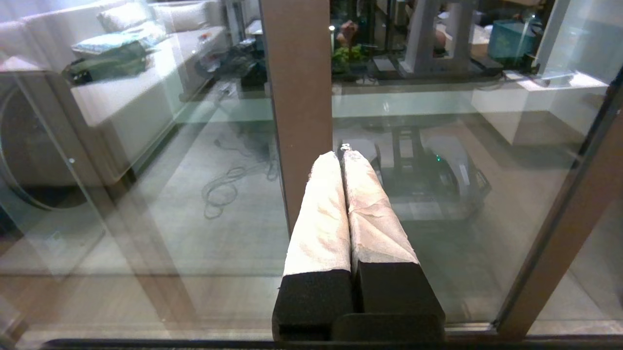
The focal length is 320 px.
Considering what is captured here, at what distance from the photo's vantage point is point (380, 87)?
488 millimetres

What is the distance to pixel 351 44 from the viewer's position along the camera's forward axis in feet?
1.448

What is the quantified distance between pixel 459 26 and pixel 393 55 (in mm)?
94

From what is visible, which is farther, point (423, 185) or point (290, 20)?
point (423, 185)

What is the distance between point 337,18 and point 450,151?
312mm

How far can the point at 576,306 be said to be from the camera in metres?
1.094

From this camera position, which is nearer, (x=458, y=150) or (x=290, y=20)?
(x=290, y=20)

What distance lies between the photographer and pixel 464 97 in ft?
1.648

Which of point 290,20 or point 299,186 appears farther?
point 299,186

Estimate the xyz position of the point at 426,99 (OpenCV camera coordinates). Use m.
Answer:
(0.181, -0.126, 0.504)

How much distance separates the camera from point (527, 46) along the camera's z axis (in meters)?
0.450

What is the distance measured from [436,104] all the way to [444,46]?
0.091 m

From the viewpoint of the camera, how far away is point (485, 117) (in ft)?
1.709

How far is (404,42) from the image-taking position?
1.462 feet

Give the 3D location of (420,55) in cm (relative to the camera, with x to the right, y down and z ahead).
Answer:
(15.6, -17.8, 45.8)

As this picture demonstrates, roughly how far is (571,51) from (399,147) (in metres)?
0.275

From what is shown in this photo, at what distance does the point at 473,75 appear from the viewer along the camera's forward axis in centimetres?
47.7

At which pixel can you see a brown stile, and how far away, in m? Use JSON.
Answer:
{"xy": [297, 97], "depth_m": 0.450}
